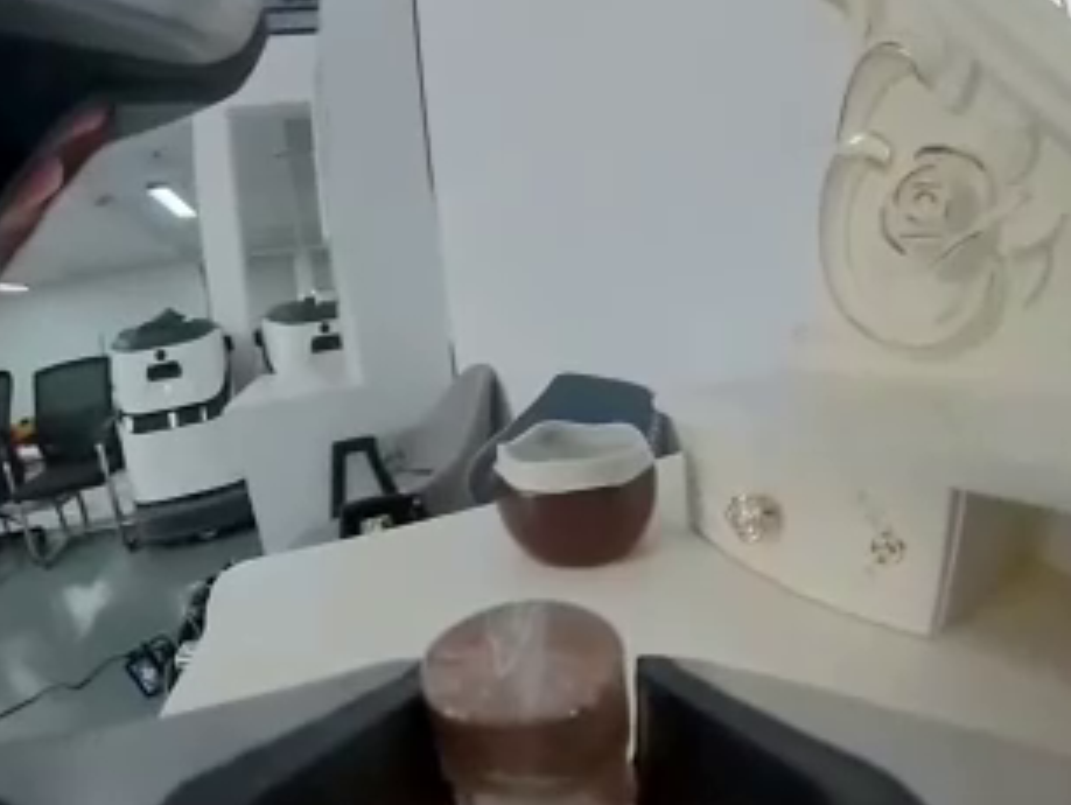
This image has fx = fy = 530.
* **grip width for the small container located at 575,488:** 8.6 cm
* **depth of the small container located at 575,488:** 27.8 cm
